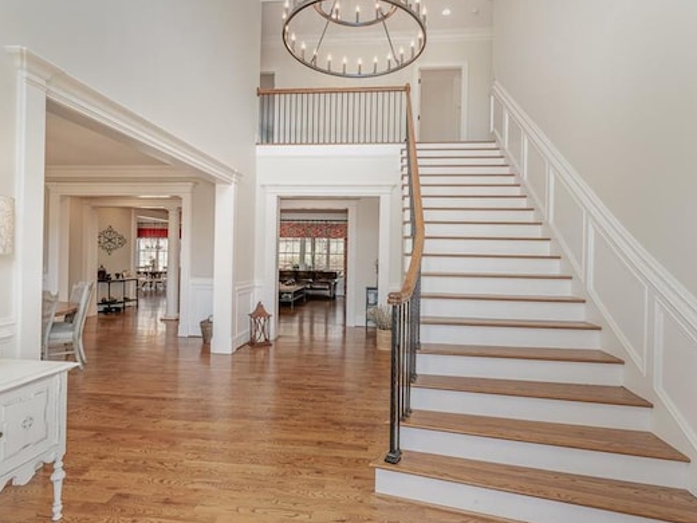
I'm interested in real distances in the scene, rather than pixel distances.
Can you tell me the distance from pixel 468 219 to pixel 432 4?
4706mm

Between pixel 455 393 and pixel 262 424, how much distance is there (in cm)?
159

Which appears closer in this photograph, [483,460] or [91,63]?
[483,460]

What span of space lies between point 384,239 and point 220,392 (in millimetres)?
3234

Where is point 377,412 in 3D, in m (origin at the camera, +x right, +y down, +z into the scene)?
(0.24, 1.27, 3.60)

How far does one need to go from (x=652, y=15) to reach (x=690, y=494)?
258 cm

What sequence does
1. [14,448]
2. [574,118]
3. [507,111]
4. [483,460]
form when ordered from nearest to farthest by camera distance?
[14,448]
[483,460]
[574,118]
[507,111]

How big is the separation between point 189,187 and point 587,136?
568cm

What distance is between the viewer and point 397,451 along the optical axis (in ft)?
7.74

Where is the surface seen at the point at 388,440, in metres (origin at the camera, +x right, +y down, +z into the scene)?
(0.28, 1.27, 3.05)

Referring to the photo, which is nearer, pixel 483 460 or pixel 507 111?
pixel 483 460

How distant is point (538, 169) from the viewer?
14.1 feet

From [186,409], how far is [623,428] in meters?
3.20

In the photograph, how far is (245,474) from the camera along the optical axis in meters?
2.62

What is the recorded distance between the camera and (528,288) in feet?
11.7

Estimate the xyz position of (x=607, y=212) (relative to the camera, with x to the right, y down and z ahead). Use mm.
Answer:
(1810, -342, 2935)

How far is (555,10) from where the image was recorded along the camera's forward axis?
4021 mm

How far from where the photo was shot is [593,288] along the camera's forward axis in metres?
3.11

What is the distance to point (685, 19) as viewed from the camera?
2136mm

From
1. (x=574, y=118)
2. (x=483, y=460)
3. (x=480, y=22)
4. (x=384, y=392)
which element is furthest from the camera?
(x=480, y=22)

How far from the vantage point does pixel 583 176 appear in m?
3.33

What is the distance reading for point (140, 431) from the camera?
10.6 feet
